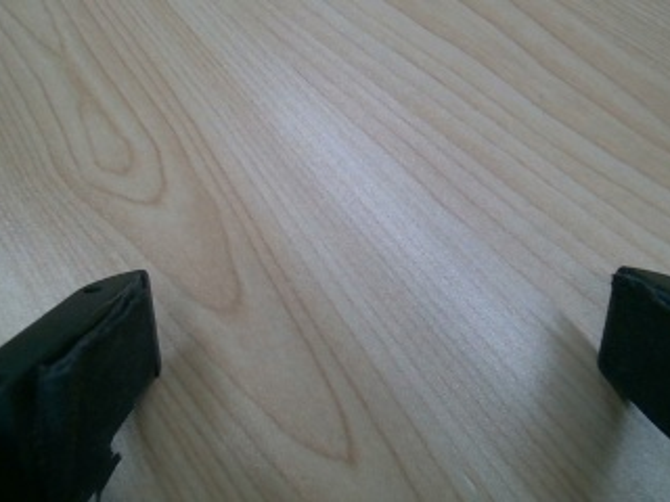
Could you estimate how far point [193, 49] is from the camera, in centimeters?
13.9 cm
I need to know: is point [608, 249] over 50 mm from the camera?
yes
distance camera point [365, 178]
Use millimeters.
117 mm
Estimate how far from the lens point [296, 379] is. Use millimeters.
94 mm
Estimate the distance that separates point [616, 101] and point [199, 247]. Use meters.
0.123 m
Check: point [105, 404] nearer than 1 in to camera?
no
